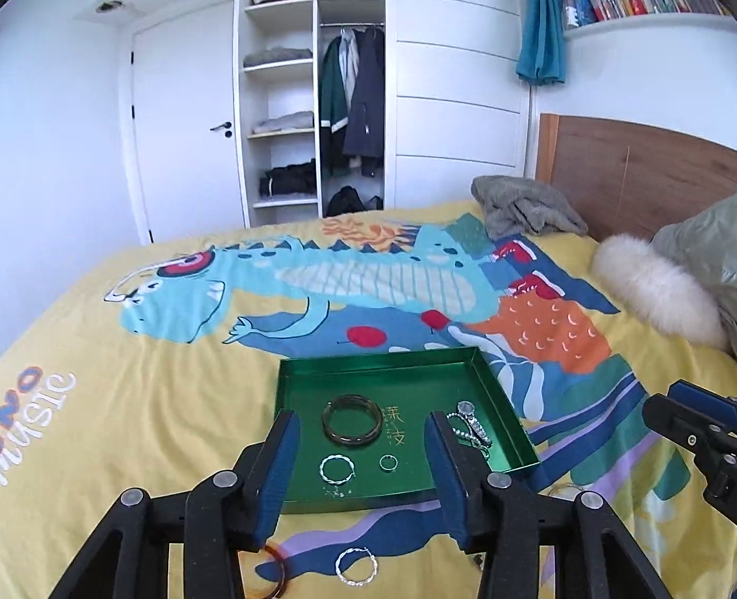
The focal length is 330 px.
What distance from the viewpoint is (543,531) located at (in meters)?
0.058

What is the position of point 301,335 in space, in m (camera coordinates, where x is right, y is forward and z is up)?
(-0.114, 0.545, -0.060)

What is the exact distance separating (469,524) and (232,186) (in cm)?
231.5

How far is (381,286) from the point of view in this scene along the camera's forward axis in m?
0.680

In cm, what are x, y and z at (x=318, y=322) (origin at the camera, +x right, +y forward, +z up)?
(-8.9, 57.6, -4.1)

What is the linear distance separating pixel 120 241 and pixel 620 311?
270.4cm

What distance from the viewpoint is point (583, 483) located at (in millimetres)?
282

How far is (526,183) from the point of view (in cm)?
87.0

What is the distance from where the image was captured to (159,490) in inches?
10.87

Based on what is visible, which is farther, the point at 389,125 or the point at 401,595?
the point at 389,125

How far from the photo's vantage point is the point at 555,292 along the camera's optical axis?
22.94 inches

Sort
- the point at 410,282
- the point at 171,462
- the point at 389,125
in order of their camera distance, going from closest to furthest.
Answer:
the point at 171,462 → the point at 410,282 → the point at 389,125

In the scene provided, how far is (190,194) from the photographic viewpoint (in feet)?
6.546

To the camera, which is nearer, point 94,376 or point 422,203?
point 94,376

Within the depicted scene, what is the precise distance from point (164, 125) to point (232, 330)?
211.0 centimetres

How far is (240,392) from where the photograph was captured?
42.7 cm

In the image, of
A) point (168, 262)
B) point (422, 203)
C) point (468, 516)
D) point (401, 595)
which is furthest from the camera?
point (422, 203)

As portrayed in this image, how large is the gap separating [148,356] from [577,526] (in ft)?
2.023

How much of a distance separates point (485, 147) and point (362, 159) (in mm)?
655

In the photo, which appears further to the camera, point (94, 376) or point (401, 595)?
point (94, 376)

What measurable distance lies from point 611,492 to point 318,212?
1647mm

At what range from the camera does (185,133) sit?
177.0cm

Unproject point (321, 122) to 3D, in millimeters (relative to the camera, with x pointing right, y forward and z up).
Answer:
(-226, 1428, 885)
